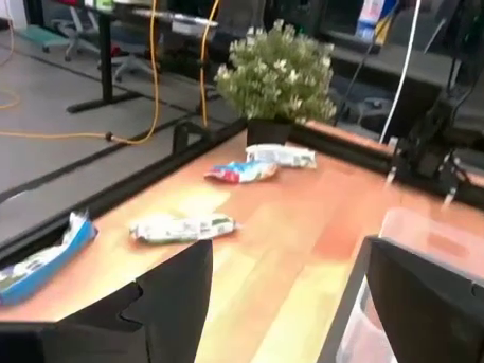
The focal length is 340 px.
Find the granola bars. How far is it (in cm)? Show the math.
Pixel: (181, 227)
Endpoints: (131, 231), (236, 225)
Size in the image = √((236 - 131)² + (231 - 225)²) = 105 px
Physical size ≈ 12.5 cm
Distance = focal length × physical size / size in the image = 340 × 12.5 / 105 = 40.5 cm
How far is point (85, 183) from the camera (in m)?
1.99
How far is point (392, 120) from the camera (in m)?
0.93
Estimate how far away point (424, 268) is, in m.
0.08
